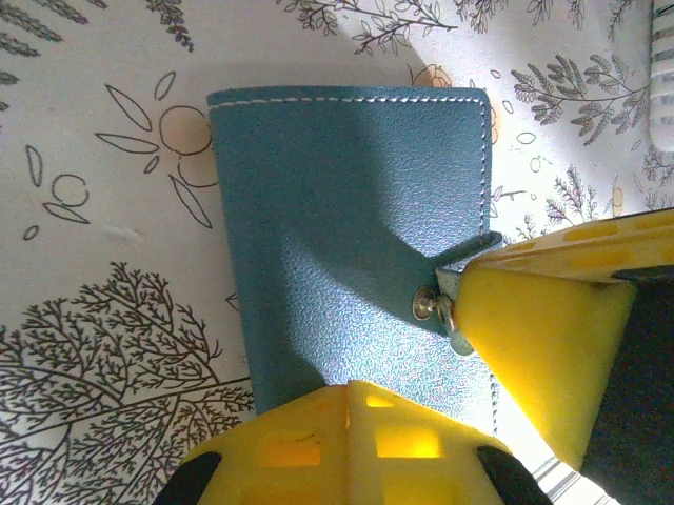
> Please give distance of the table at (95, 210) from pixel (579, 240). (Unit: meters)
0.100 m
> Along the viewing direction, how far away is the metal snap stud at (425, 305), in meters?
0.105 m
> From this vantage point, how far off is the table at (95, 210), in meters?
0.077 m
